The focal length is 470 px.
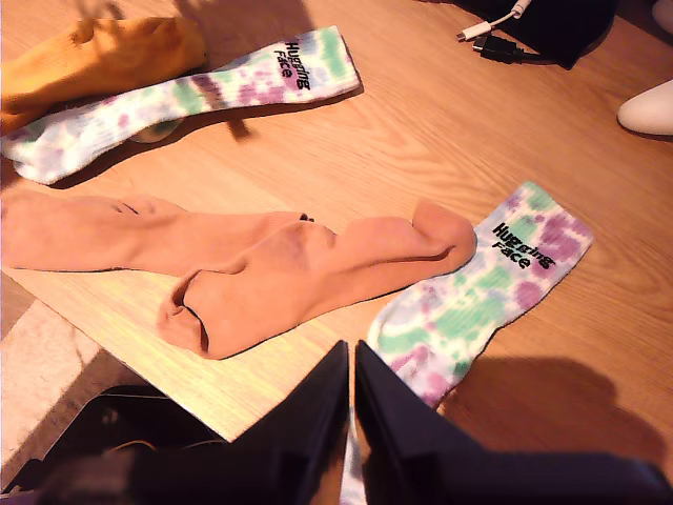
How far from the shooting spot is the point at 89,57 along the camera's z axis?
39.7 cm

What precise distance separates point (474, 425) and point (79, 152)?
0.38 m

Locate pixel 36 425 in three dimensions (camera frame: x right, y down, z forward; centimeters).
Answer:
(-67.6, 37.5, 104.9)

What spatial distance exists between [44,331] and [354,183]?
1019 millimetres

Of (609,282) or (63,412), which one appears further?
(63,412)

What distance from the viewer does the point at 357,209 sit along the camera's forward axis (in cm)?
40.8

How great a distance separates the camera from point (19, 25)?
0.45 metres

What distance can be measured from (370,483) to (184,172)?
14.35 inches

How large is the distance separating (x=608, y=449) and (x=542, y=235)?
0.555ft

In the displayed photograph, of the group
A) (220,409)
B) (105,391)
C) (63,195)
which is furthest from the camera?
(105,391)

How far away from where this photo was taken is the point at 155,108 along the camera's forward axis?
0.39 meters

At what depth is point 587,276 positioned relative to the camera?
395 millimetres

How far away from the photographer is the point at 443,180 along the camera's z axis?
417mm

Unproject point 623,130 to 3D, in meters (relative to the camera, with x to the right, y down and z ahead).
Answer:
(0.253, -0.113, 0.434)

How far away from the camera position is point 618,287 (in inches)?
15.44

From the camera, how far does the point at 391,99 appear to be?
43.9 cm

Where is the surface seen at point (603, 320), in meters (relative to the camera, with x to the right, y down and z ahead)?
(0.208, 0.052, 0.384)

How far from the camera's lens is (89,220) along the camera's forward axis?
0.38 meters

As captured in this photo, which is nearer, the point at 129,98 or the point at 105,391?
the point at 129,98

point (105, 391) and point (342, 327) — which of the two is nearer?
point (342, 327)

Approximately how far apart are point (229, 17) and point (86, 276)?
274 mm

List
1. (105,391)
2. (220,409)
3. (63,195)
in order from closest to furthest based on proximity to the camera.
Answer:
(220,409) < (63,195) < (105,391)

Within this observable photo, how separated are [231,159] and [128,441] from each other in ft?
2.44
